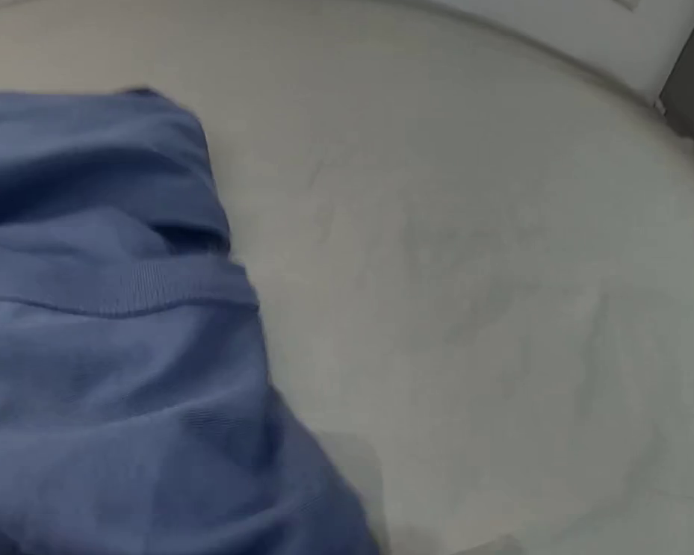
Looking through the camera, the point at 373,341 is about 153 mm away.
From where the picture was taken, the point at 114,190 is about 149 mm away.
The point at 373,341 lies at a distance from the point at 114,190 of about 116 mm.
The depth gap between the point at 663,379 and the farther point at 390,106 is 136 mm.
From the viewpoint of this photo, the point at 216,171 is 211 mm away.
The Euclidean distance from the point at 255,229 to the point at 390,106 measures 187 mm.
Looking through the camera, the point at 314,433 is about 123 mm away.
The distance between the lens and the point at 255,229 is 183 mm.
